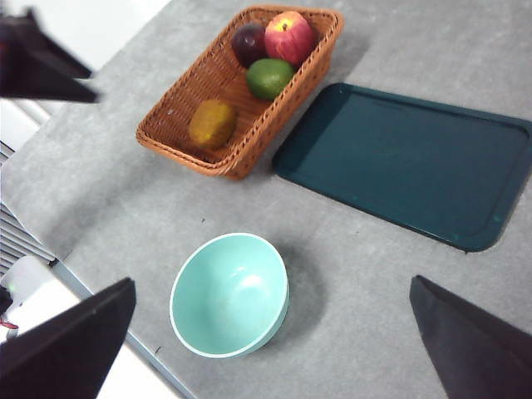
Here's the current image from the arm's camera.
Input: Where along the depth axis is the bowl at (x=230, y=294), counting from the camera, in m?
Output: 0.409 m
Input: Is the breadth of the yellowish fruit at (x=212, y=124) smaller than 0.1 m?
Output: Yes
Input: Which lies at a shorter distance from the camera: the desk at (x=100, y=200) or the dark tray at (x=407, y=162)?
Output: The dark tray
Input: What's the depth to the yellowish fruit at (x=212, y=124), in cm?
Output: 49.3 cm
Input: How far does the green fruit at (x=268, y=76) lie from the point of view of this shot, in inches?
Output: 19.7 in
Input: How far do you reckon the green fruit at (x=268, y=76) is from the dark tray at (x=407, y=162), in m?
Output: 0.213 m
